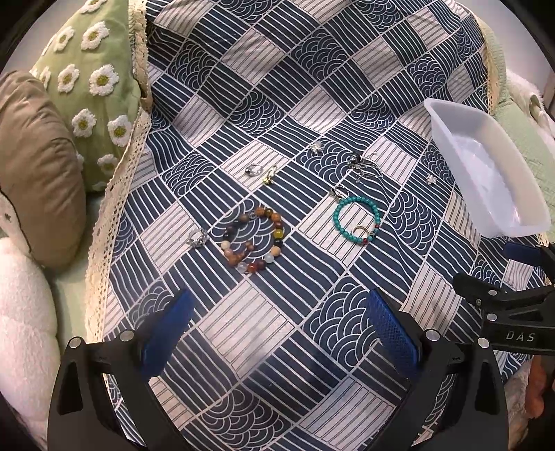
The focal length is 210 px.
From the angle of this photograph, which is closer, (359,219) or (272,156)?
(359,219)

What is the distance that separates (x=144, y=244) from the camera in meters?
0.241

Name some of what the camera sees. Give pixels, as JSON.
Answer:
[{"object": "white fluffy cushion", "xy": [21, 312]}, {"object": "green daisy cushion", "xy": [90, 87]}, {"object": "tangled silver chain", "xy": [364, 167]}, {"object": "white empty tray", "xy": [451, 139]}, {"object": "brown cushion", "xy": [35, 167]}, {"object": "brown mixed-bead bracelet", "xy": [278, 229]}]

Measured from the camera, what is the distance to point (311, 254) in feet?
0.723

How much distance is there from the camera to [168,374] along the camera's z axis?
167 millimetres

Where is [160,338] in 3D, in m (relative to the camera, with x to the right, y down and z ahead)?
(-0.047, 0.044, 0.070)

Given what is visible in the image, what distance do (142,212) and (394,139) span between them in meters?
0.412

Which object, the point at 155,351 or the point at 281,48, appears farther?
the point at 281,48

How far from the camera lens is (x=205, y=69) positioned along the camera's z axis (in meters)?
0.250

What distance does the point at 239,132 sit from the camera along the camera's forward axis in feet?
1.055

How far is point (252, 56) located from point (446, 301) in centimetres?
42.3

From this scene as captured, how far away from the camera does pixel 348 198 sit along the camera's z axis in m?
0.244

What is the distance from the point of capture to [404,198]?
242mm

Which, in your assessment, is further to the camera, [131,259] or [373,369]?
[131,259]

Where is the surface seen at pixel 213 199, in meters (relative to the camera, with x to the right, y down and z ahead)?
(-0.081, -0.040, 0.264)

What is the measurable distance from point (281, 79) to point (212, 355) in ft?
1.253

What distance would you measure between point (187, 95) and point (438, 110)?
0.451 meters

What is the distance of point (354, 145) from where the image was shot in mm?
288
